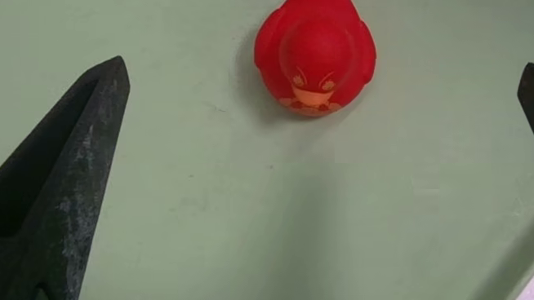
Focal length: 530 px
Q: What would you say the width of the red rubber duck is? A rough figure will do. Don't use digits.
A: Four centimetres
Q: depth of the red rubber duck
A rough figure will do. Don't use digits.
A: Seventeen centimetres
